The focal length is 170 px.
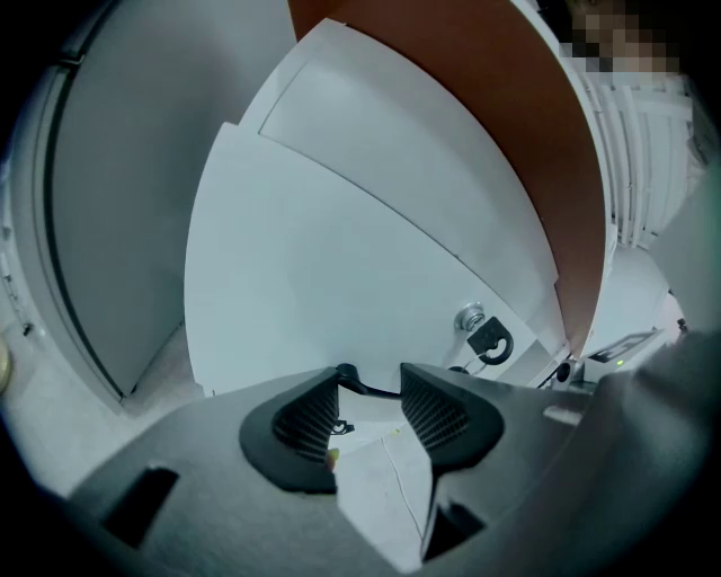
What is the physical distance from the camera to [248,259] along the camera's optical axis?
0.09 m

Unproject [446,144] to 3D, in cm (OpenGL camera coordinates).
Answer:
(4.5, 7.8, -7.2)

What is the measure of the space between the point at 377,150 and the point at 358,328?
0.11 meters

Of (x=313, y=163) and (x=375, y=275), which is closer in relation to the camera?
(x=313, y=163)

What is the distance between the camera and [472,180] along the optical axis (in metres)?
0.08

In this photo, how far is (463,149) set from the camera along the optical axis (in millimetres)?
73

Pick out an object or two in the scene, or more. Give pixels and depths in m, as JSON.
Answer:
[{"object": "white panel", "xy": [394, 148], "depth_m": 0.070}]

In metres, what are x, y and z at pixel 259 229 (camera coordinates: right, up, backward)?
(-0.055, 0.030, -0.079)

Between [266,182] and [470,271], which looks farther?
[470,271]

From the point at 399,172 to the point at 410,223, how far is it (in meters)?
0.03

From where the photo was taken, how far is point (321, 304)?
113 mm

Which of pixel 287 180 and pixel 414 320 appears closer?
pixel 287 180

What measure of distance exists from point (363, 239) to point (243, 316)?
9.4 cm

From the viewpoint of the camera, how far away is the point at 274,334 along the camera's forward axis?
11.5cm

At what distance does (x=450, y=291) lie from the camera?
0.394ft

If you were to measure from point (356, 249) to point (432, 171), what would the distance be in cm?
6.0

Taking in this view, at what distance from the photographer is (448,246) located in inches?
3.99

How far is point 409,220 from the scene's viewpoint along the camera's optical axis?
0.09 meters
